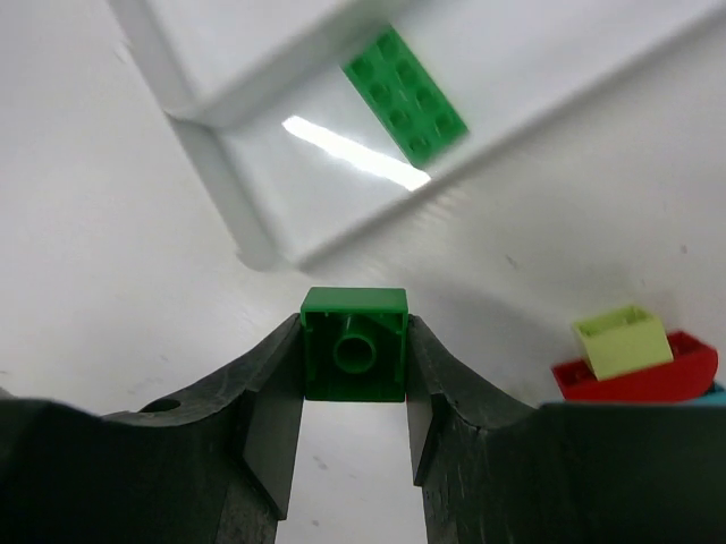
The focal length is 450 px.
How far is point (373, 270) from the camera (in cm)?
24.1
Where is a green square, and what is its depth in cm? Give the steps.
Position in the image: (624, 340)
Endpoints: (586, 353), (663, 329)
Span in pixels = sqrt((663 - 586)^2 + (353 - 329)^2) = 81 px
Real span: about 3.2 cm
Depth = focal length * real span / span in pixels = 450 * 3.2 / 81 = 17.8 cm
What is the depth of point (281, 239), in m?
0.248
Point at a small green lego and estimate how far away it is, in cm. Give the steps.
Position in the image: (354, 325)
Endpoints: (353, 400), (354, 288)
Span in pixels = sqrt((354 - 353)^2 + (400 - 288)^2) = 112 px
Real span: about 3.6 cm
Depth = focal length * real span / span in pixels = 450 * 3.6 / 112 = 14.5 cm
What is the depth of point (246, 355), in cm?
10.5
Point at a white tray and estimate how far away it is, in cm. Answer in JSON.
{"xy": [298, 175], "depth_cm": 24.0}
